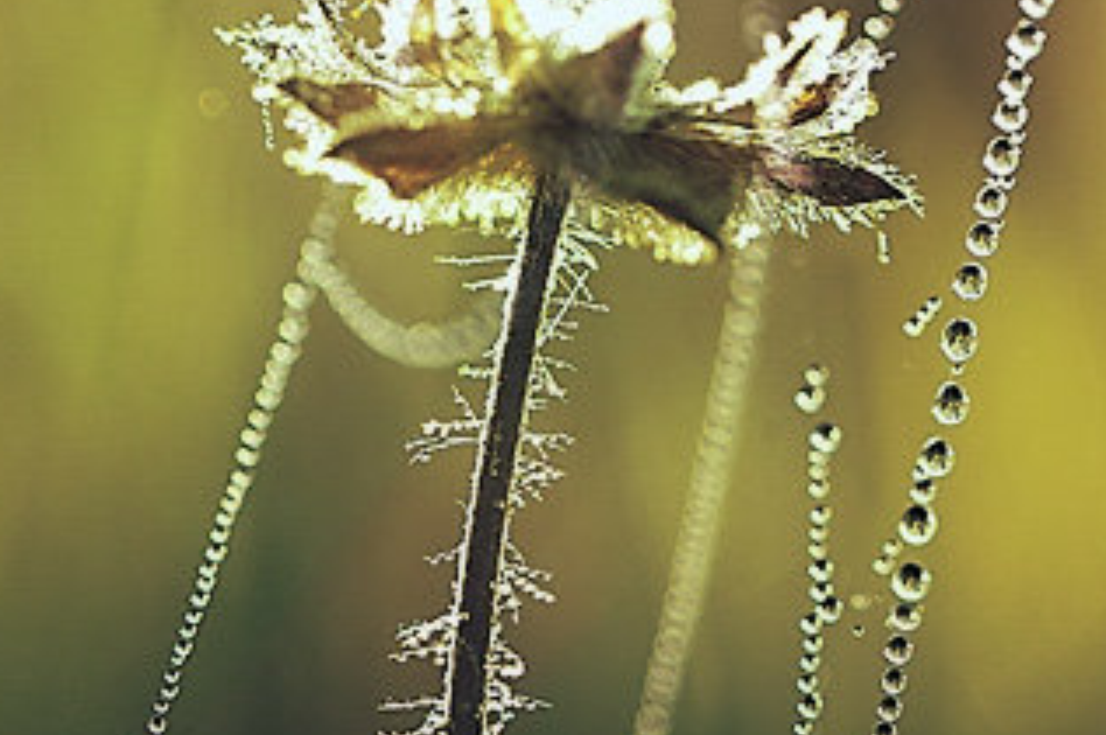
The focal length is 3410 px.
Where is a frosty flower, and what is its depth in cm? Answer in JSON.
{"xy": [565, 106], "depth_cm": 9.7}
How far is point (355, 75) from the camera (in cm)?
9.9
